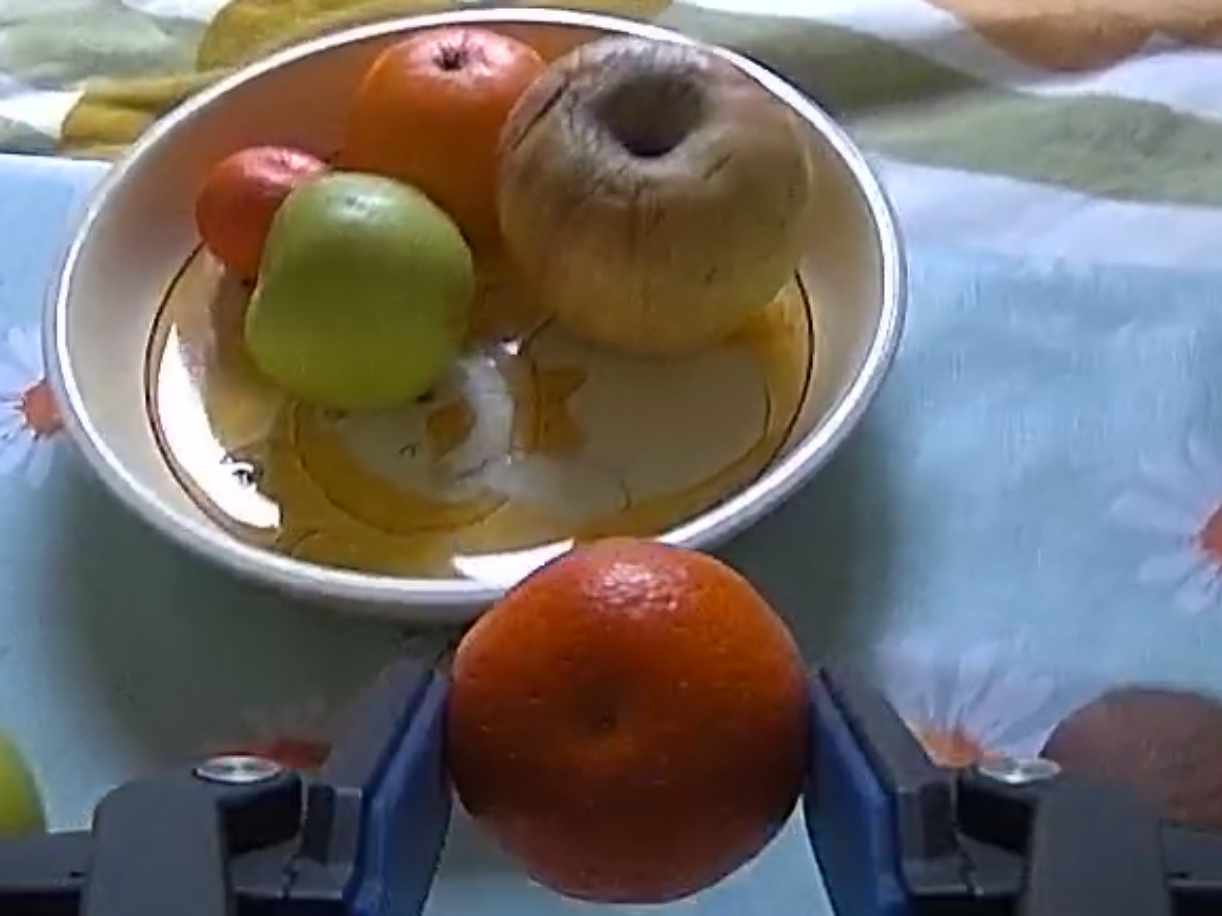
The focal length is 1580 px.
Input: To slide the wrinkled brown apple at (659, 176) toward the green apple at (366, 281), which way do I push it, left or right, from the camera's view?
Output: Left.
Input: If the robot must push one through a tight opening, which is the safer choice, the wrinkled brown apple at (659, 176) or the tangerine at (623, 720)?
Output: The tangerine.
Input: Suppose a gap were cut just big enough for the tangerine at (623, 720) to drop through. Could the wrinkled brown apple at (659, 176) be dropped through it?
Output: No.
Input: If x-coordinates increased from the right edge toward the left edge, would the green apple at (366, 281) have a higher x-coordinate than the tangerine at (623, 720)?
Output: Yes.
Input: Which of the wrinkled brown apple at (659, 176) or the tangerine at (623, 720) could the wrist camera touch with a shorter straight move?
Output: The tangerine.
